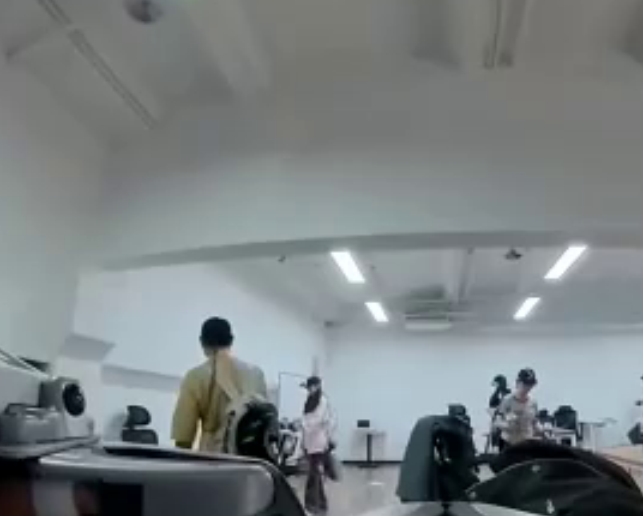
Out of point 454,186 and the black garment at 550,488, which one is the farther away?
point 454,186
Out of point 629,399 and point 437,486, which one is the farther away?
point 629,399
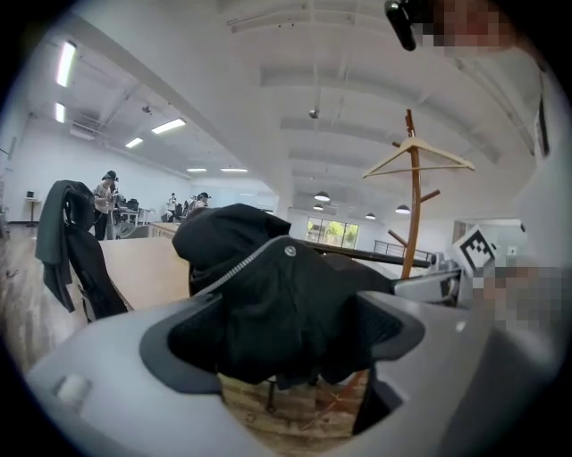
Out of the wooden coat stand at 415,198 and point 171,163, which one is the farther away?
point 171,163
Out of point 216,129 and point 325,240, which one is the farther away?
point 325,240
